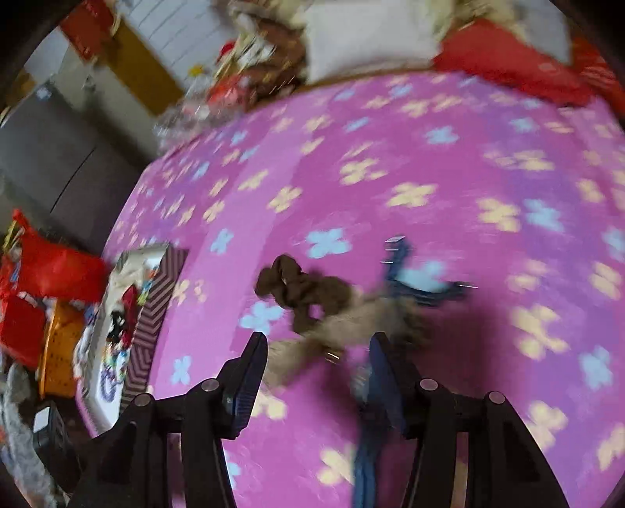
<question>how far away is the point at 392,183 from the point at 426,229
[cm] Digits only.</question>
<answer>7</answer>
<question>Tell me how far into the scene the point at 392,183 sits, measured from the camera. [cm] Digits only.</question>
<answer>23</answer>
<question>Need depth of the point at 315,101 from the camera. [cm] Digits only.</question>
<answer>40</answer>
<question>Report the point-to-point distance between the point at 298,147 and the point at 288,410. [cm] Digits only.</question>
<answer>34</answer>
